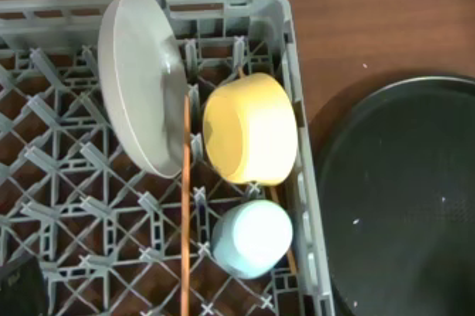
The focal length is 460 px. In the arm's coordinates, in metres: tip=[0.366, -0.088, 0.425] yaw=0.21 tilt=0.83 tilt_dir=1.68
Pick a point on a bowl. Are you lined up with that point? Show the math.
Bowl: at (250, 126)
Spot straight below the gripper: (228, 291)
Error right in the picture ≈ 0.011 m
Error up in the picture ≈ 0.142 m
Picture right, in the arm's axes = (cos(yaw), sin(yaw)) = (cos(0.21), sin(0.21)) = (0.978, 0.208)
Picture up, in the arm's axes = (-sin(yaw), cos(yaw)) = (-0.208, 0.978)
Move = error right × picture right + error up × picture up = 0.011 × (0.978, 0.208) + 0.142 × (-0.208, 0.978) = (-0.019, 0.141) m
Target = tip + move = (0.366, -0.088) + (-0.019, 0.141) = (0.347, 0.053) m
Distance to move = √((-0.019)² + 0.141²) = 0.142 m
Lined up (within 0.02 m)? 0.142 ≥ 0.02, so no
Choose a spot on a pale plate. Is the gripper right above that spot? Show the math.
Pale plate: at (143, 80)
Spot straight below the gripper: (228, 291)
Error right in the picture ≈ -0.099 m
Error up in the picture ≈ 0.204 m
Picture right, in the arm's axes = (cos(yaw), sin(yaw)) = (cos(0.21), sin(0.21)) = (0.978, 0.208)
Picture up, in the arm's axes = (-sin(yaw), cos(yaw)) = (-0.208, 0.978)
Move = error right × picture right + error up × picture up = -0.099 × (0.978, 0.208) + 0.204 × (-0.208, 0.978) = (-0.139, 0.179) m
Target = tip + move = (0.366, -0.088) + (-0.139, 0.179) = (0.227, 0.091) m
Distance to move = √((-0.139)² + 0.179²) = 0.227 m
Lined up (within 0.02 m)? 0.227 ≥ 0.02, so no
